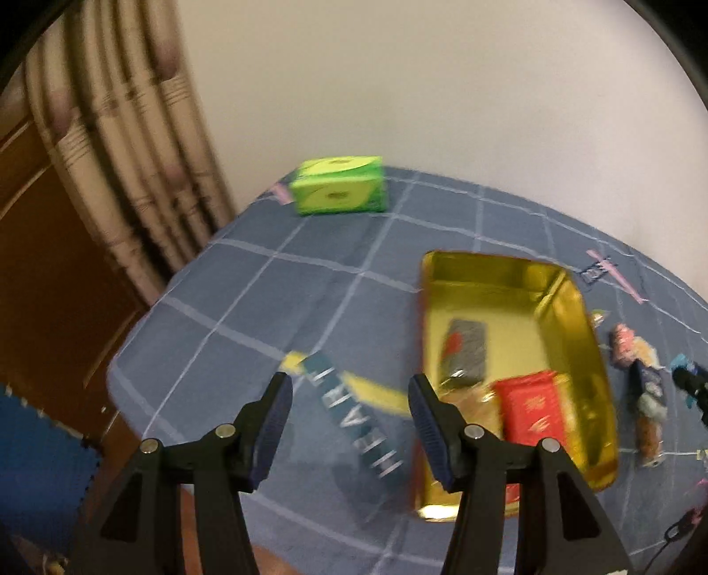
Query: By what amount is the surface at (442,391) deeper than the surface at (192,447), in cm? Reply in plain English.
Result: I'd say 14.6 cm.
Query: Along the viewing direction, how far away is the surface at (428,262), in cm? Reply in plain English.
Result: Its depth is about 25.2 cm.
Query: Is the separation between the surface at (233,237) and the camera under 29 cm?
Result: no
